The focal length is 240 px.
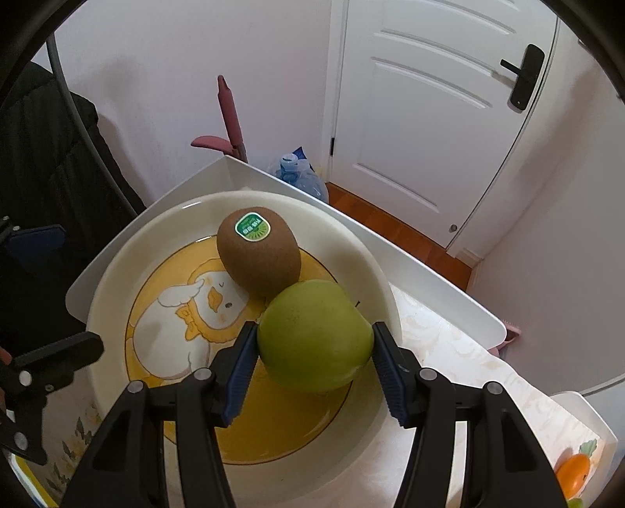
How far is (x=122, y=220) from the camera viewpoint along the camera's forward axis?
0.348m

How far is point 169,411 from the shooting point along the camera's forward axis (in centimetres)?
6.1

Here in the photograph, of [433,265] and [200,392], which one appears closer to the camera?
[200,392]

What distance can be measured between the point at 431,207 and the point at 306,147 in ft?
2.177

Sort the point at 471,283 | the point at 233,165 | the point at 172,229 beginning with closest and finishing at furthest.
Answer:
the point at 172,229 → the point at 233,165 → the point at 471,283

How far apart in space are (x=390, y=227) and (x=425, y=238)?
0.663ft

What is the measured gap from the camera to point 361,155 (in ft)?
3.500

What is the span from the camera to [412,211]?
112.2 cm

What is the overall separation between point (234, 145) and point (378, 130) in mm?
822

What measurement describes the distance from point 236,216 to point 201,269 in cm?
5.2

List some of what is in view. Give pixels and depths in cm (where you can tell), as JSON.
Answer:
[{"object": "white panelled door", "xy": [422, 129], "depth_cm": 77.7}, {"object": "cream plate", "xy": [117, 281], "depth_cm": 13.0}, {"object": "green apple-like fruit", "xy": [315, 336], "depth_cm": 9.3}, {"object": "orange fruit", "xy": [572, 471]}]

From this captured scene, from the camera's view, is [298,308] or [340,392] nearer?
[298,308]

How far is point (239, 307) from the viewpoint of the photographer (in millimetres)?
152

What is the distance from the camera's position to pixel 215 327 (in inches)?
5.64

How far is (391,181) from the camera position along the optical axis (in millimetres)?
1072

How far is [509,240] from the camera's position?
2.490 feet

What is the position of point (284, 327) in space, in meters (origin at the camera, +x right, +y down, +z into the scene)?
(-0.012, 0.025, 0.097)

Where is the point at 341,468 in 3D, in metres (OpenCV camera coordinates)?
(0.014, 0.095, 0.083)
